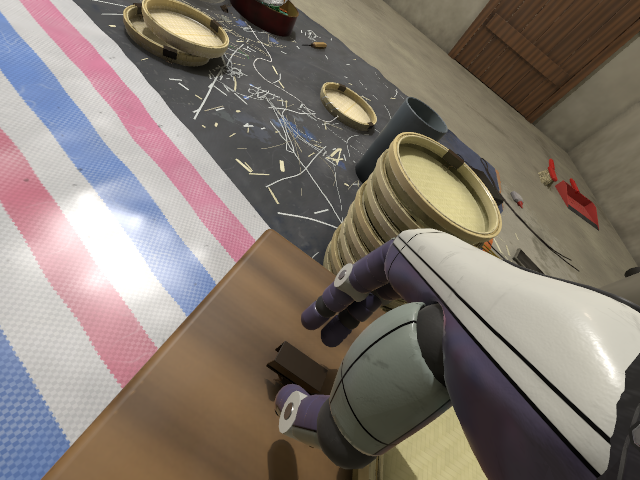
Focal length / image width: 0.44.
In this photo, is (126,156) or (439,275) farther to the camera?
(126,156)

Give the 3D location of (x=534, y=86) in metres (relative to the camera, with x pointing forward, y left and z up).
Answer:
(2.503, -1.830, 1.310)

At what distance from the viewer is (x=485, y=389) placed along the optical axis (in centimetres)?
5.5

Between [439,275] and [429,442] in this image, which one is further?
[429,442]

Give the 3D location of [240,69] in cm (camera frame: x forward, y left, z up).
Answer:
(71.8, 19.4, 41.7)

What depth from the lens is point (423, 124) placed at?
0.568m

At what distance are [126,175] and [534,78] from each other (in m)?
3.193

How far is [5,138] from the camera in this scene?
0.359 meters

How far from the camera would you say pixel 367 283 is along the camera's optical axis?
5.79 inches

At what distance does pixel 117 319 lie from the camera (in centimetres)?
31.1

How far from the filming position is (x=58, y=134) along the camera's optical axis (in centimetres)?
39.5

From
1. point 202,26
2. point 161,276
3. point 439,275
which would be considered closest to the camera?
point 439,275

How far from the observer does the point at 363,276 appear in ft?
0.481

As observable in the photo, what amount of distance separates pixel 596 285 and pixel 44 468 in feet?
4.913

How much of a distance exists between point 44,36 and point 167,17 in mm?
255

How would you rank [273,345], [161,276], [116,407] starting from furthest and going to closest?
[161,276] → [273,345] → [116,407]

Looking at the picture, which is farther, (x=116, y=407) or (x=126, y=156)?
(x=126, y=156)

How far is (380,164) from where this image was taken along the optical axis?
1.300 feet

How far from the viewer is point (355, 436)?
0.279 feet

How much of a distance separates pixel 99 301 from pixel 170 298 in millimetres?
68

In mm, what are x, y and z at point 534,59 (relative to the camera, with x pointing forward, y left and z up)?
(2390, -1747, 1470)

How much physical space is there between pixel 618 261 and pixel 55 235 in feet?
6.741

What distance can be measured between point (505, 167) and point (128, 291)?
1584mm
